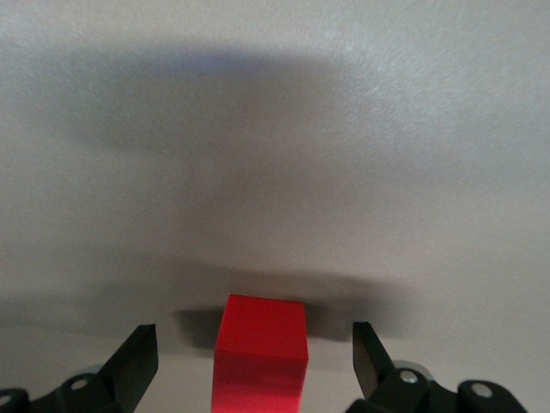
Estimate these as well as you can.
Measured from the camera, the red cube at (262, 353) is 5.0 in away.
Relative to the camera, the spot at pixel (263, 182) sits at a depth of 5.4 in.
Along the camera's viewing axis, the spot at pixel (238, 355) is 5.0 in out.
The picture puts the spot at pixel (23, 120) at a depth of 5.2 in.
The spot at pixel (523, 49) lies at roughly 4.7 in from the camera.
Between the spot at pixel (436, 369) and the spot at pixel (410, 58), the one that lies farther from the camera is the spot at pixel (436, 369).
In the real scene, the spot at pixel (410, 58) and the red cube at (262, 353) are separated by 4.9 in, point to point.
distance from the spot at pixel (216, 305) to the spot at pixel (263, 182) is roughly 2.6 in
